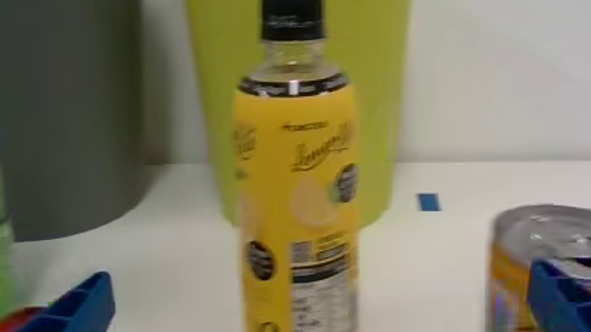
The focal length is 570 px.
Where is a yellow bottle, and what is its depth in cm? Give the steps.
Position in the image: (295, 132)
Edges: (238, 194), (356, 191)
Size in the image = sqrt((356 - 238)^2 + (194 - 191)^2) = 118 px
Real size ≈ 5.8 cm
Depth = focal length * real size / size in the image = 570 * 5.8 / 118 = 28.0 cm
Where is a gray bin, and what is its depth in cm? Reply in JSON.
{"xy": [58, 65], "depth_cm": 42.8}
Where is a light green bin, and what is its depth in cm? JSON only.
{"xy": [367, 5], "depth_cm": 41.6}
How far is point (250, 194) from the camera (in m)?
0.271
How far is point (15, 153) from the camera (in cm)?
43.6
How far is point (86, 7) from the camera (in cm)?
43.0
